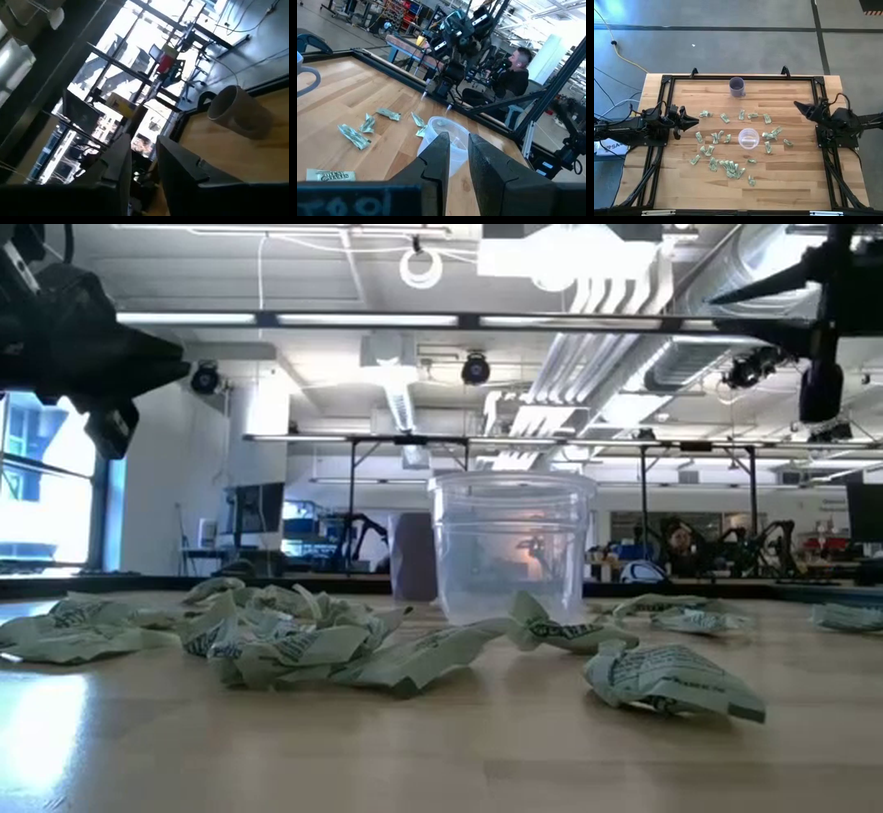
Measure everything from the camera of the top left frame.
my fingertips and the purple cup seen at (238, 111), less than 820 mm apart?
yes

